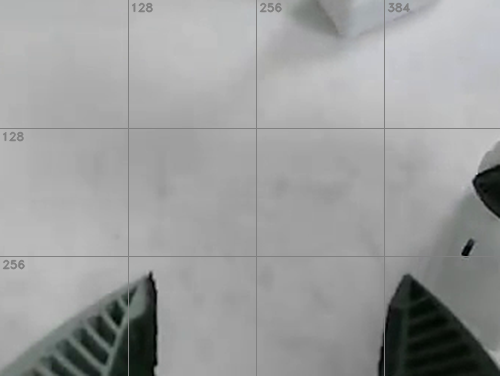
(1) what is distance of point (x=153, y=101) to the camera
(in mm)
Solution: Approx. 257 mm.
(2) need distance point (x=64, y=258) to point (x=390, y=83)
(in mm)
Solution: Approx. 135 mm.
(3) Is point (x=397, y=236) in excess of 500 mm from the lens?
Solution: No.
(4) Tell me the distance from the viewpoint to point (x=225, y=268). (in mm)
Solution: Approx. 223 mm.
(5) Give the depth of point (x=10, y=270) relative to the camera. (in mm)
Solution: Approx. 226 mm.
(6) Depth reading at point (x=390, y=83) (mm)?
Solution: Approx. 255 mm.
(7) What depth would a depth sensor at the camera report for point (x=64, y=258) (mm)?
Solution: Approx. 227 mm.
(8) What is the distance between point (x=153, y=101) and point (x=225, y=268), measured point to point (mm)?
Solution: Approx. 75 mm.
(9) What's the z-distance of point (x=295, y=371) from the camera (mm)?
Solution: Approx. 207 mm.
